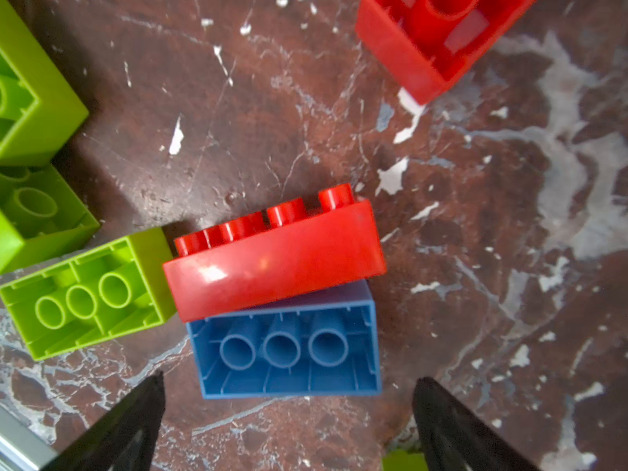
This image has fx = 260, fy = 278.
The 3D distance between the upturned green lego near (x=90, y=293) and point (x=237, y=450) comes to 10.0 cm.
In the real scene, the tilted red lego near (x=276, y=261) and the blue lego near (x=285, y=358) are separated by 3.9 cm, point to point.
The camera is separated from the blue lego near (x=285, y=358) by 9.4 cm.
